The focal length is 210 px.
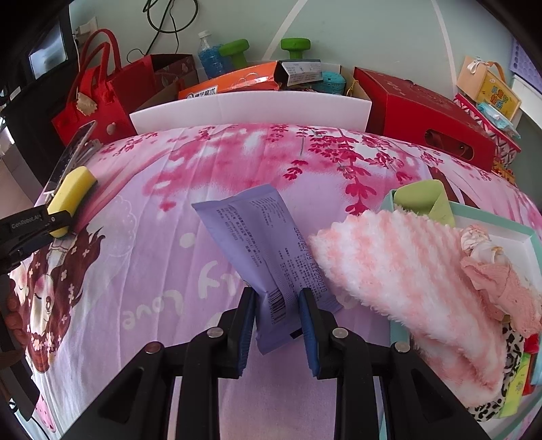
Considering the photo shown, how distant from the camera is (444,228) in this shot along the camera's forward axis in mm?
113

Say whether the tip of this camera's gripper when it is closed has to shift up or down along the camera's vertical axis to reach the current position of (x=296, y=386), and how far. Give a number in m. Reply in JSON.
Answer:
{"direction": "down", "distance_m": 0.051}

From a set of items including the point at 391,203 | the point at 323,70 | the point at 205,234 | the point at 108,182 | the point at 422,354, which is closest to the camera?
the point at 422,354

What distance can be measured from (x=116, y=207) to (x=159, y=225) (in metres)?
0.078

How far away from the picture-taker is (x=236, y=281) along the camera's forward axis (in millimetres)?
139

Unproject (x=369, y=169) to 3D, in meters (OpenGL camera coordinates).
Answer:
(0.101, 0.073, -0.196)

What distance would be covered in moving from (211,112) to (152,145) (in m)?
0.101

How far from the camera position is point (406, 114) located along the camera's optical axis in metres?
0.260

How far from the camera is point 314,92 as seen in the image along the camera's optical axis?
23.2cm

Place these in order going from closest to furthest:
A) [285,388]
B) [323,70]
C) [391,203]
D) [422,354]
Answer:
[422,354]
[285,388]
[391,203]
[323,70]

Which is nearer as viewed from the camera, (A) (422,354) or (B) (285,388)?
(A) (422,354)

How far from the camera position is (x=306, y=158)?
0.669 feet

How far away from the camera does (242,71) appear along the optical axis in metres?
0.234

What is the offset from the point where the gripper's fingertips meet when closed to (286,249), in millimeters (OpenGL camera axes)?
(6, 30, -1)

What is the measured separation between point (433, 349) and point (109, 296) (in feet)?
0.738

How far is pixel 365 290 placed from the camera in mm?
96

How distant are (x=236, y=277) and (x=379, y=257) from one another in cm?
9.3

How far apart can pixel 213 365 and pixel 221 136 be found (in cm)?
25.0

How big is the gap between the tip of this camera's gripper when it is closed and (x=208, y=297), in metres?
0.046

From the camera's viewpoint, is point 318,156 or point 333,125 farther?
point 333,125

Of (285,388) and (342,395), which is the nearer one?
(342,395)

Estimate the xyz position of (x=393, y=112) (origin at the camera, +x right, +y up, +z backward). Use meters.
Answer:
(0.202, 0.215, -0.264)

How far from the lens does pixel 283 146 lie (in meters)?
0.217

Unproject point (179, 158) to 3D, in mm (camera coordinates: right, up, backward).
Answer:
(-112, 95, -214)

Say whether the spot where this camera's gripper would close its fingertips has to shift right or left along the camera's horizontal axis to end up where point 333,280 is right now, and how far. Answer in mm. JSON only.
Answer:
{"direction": "right", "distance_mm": 33}

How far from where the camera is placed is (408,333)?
0.086 m

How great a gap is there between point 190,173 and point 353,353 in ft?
0.688
